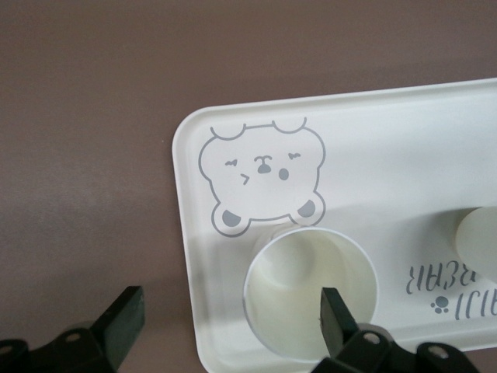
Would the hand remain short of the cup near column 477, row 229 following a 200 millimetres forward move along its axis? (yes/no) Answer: no
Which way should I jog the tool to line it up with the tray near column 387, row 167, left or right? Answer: Hmm, right.
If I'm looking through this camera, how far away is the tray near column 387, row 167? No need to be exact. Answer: Estimated at 250 millimetres.
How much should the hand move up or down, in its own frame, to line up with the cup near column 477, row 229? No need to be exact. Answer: The up/down move of the end effector in its own frame that lines it up with the cup near column 477, row 229 is 25 millimetres up.
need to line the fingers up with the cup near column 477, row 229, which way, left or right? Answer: The cup near column 477, row 229? right.
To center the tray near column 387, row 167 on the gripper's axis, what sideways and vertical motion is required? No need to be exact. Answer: It's 124 millimetres to the right and 73 millimetres up in the gripper's frame.
